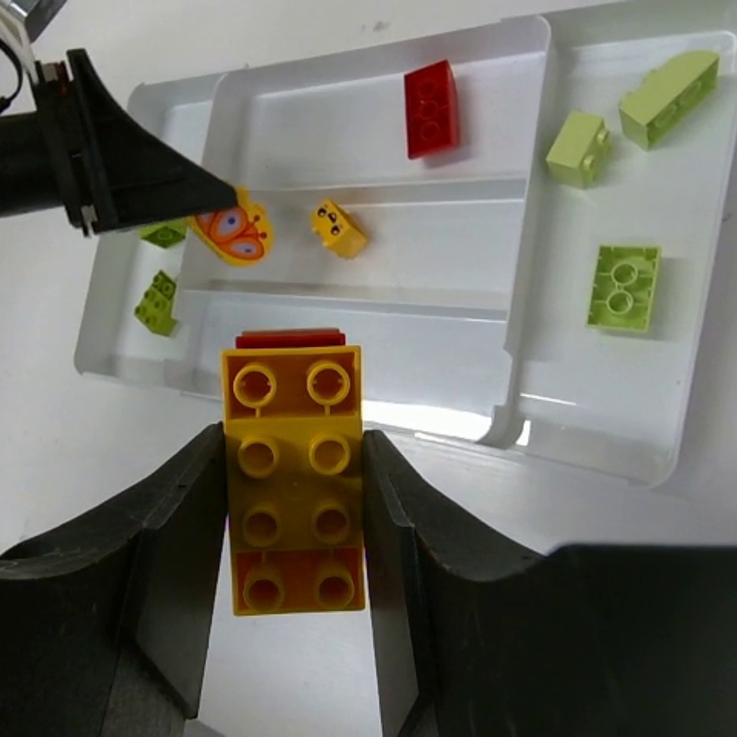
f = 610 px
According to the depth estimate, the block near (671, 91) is 31.9 centimeters from the camera.
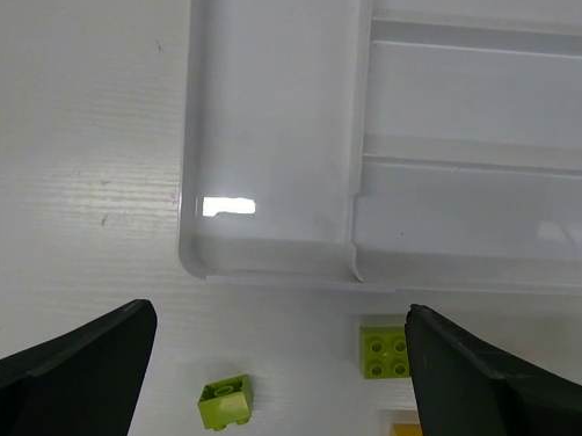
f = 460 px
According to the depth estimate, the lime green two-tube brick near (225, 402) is 29.6 centimeters from the camera.
